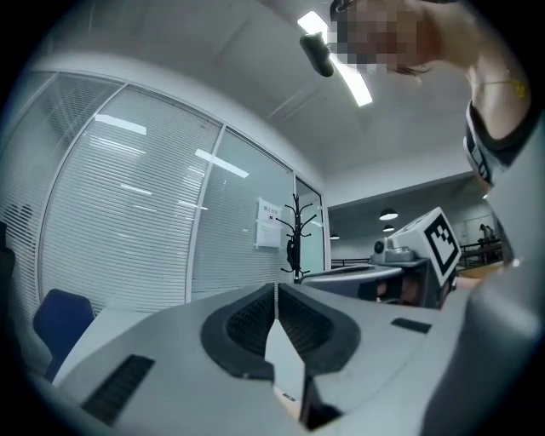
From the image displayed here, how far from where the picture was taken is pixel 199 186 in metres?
0.862

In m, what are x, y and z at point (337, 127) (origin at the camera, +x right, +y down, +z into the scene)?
(1.290, -1.817, 2.082)

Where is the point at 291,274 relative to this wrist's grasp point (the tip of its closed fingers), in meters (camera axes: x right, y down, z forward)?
(0.204, 0.595, 1.270)

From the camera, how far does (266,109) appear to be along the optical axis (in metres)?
1.615

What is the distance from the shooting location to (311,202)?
82.44 inches

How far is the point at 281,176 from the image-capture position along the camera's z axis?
156.8 centimetres

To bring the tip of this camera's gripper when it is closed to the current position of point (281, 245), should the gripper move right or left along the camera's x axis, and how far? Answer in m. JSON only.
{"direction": "right", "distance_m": 0.081}

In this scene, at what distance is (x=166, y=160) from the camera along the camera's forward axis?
2.305ft

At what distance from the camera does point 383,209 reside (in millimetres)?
3011

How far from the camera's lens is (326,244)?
2.143m

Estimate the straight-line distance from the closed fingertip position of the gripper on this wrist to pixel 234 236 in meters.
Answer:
0.947

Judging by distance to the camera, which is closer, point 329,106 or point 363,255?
point 329,106

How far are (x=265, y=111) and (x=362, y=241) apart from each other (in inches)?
198.88

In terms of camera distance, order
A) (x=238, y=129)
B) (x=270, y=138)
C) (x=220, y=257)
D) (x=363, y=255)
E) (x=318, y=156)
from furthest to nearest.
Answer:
(x=363, y=255), (x=318, y=156), (x=270, y=138), (x=238, y=129), (x=220, y=257)

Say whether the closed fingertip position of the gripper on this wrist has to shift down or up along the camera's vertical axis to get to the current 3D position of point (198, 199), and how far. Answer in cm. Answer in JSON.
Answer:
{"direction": "up", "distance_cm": 18.5}

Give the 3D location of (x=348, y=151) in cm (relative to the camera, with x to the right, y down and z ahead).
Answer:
(153.9, -136.4, 221.0)

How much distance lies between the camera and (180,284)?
65.2 centimetres

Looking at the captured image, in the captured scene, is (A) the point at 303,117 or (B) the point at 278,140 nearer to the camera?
(B) the point at 278,140

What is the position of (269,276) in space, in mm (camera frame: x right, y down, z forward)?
(-34, 561, 1162)

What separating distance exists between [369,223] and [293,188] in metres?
3.694

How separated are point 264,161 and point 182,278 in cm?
136.1

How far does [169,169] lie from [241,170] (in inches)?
24.14

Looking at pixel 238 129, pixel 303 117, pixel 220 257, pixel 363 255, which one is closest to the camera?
pixel 220 257

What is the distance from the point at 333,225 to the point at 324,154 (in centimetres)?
269.7

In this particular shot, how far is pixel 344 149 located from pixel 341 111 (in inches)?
30.66

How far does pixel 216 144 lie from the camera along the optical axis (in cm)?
99.8

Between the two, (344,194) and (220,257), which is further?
(344,194)
